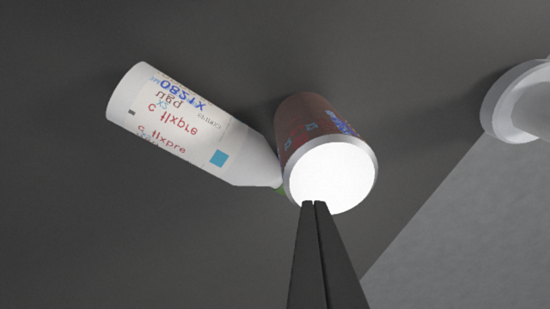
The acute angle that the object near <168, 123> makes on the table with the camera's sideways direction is 35 degrees.
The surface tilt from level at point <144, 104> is 21 degrees.
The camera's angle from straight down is 27 degrees.
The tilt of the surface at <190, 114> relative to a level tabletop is 44 degrees.
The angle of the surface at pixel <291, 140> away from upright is 0 degrees.
